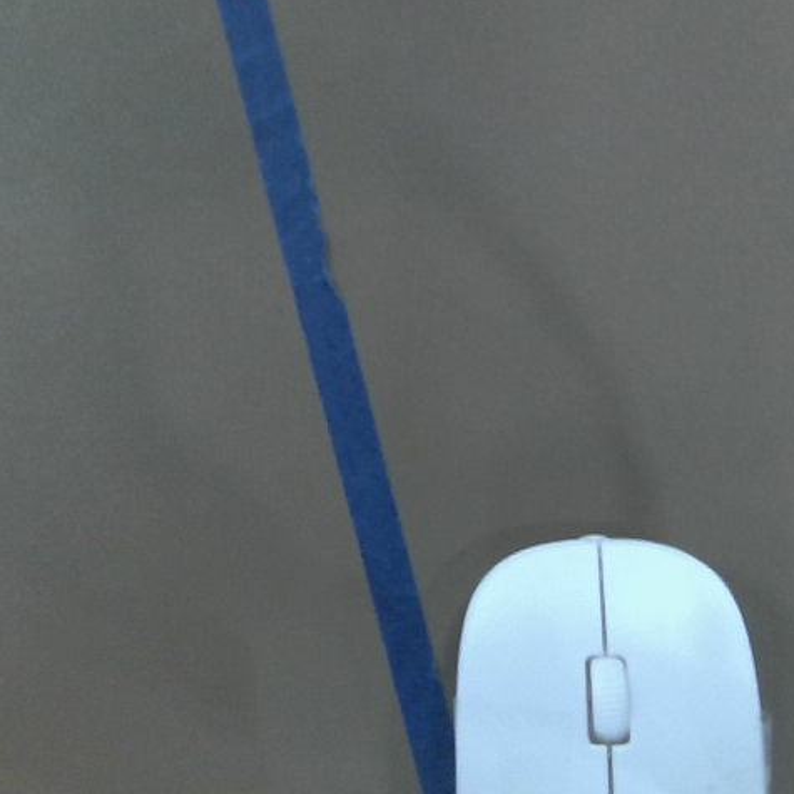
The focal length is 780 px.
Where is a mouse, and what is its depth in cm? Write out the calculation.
Pixel: (605, 676)
Endpoints: (458, 664), (753, 664)
Size in the image = 753 − 458 = 295 px
True size ≈ 5.6 cm
Distance from the camera = focal length × true size ÷ size in the image = 780 × 5.6 ÷ 295 = 14.8 cm
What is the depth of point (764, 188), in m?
0.16
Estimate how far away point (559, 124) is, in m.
0.16
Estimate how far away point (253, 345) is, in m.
0.17
